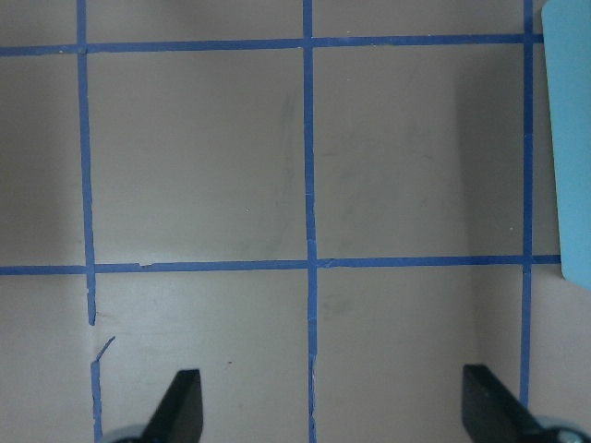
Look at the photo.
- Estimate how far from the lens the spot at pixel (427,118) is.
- 46.5 centimeters, roughly.
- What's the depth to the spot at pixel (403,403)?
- The camera is 49.0 centimeters from the spot at pixel (403,403).
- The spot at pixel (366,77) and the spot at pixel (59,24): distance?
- approx 33.4 centimeters
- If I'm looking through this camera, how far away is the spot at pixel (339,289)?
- I'd say 48.0 centimeters.
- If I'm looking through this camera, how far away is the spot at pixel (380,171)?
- Somewhere near 47.0 centimeters.
